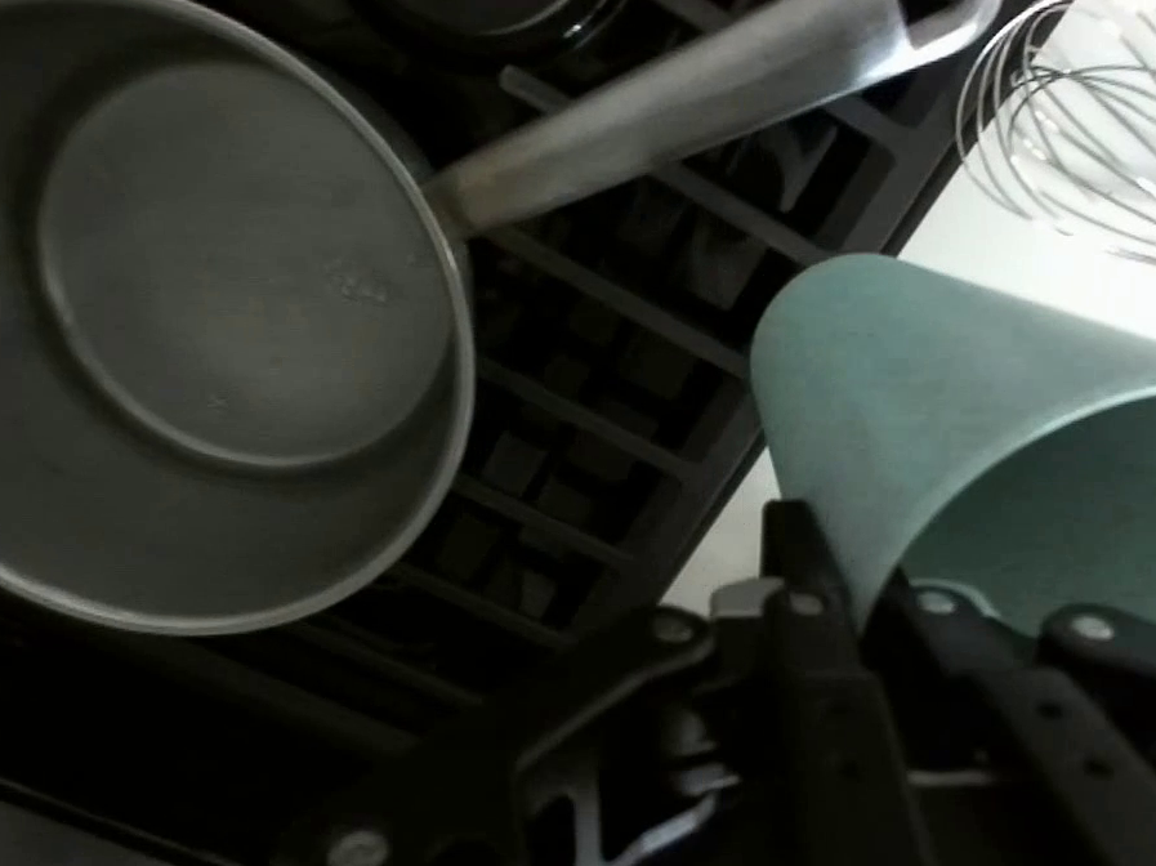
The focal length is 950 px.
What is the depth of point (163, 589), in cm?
32.0
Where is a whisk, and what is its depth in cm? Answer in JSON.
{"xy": [1096, 114], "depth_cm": 36.8}
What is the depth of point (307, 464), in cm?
37.2
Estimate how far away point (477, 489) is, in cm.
39.0
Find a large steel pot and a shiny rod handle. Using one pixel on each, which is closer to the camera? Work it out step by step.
Large steel pot: at (144, 346), depth ≈ 35.9 cm
Shiny rod handle: at (826, 40), depth ≈ 23.3 cm
Comparison: 23.3 < 35.9
Closer: shiny rod handle
